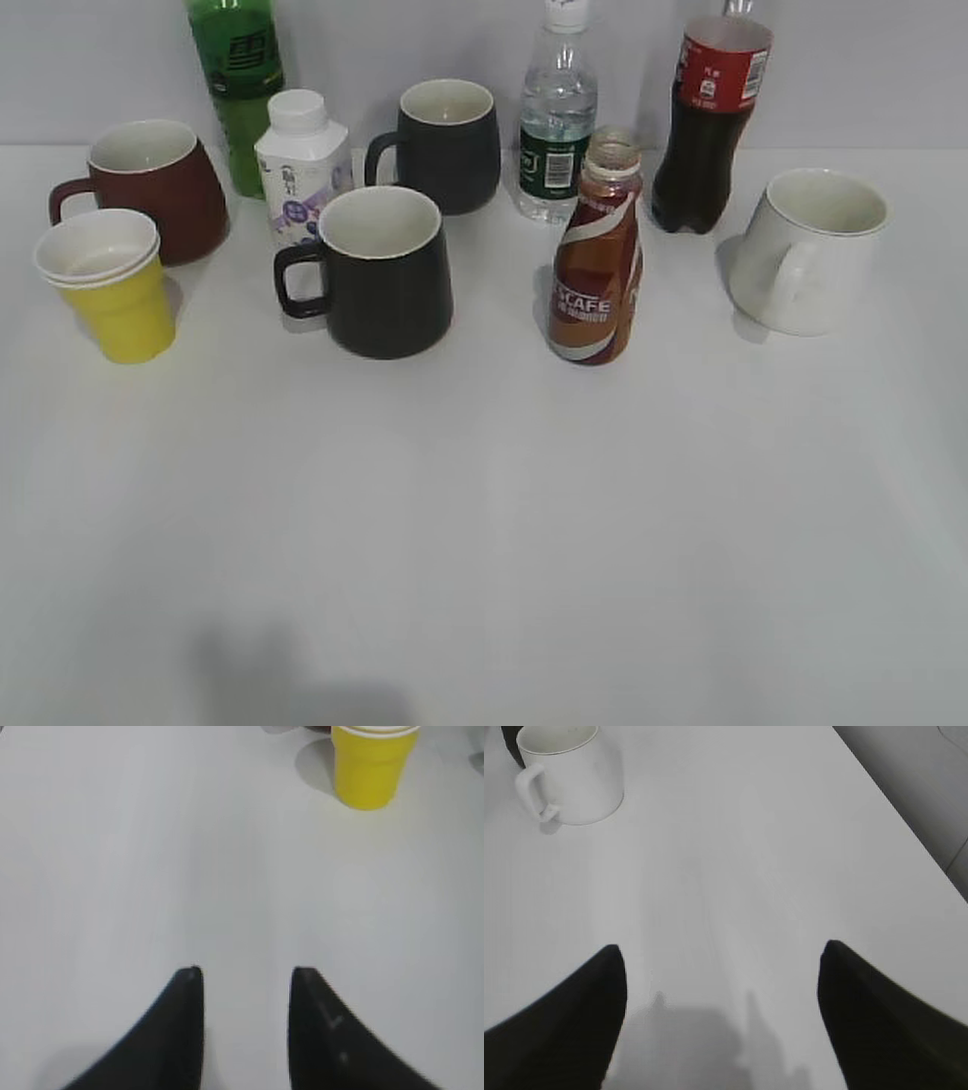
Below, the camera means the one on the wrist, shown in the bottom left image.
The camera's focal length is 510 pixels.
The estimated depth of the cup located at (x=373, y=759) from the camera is 36.2 cm.
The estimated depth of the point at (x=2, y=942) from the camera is 34.3 cm.
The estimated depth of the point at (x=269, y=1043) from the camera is 29.2 cm.
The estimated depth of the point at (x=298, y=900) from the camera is 35.2 cm.
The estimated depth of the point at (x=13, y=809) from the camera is 42.7 cm.
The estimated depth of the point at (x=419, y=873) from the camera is 36.1 cm.
